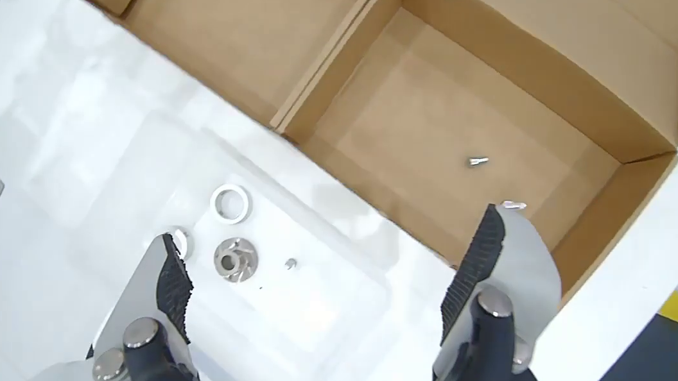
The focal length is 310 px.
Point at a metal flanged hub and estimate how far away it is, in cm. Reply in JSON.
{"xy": [235, 258], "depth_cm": 36.8}
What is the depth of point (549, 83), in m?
0.299
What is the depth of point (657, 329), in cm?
62.7
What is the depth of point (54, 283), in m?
1.204
